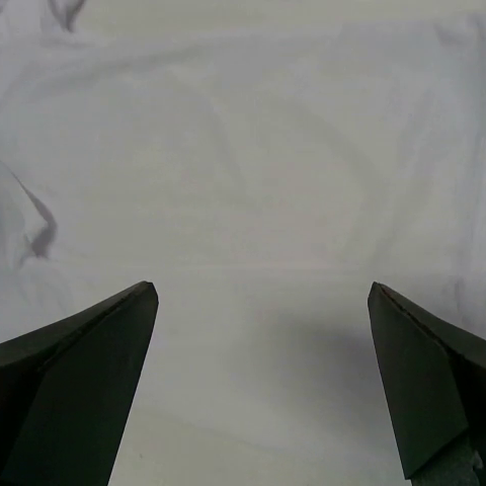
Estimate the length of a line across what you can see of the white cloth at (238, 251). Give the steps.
True size ~ 30.1 cm
Opposite edges: (233, 436), (244, 33)
Size in the image = sqrt((244 - 233)**2 + (436 - 33)**2) = 403 px
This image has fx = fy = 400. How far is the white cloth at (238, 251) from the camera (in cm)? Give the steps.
Distance = focal length * true size / size in the image = 400 * 30.1 / 403 = 29.9 cm
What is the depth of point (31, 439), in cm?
7.5
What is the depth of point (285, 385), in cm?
28.7
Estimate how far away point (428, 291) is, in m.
0.249
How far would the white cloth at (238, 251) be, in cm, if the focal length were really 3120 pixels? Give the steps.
Distance = focal length * true size / size in the image = 3120 * 30.1 / 403 = 233.0 cm
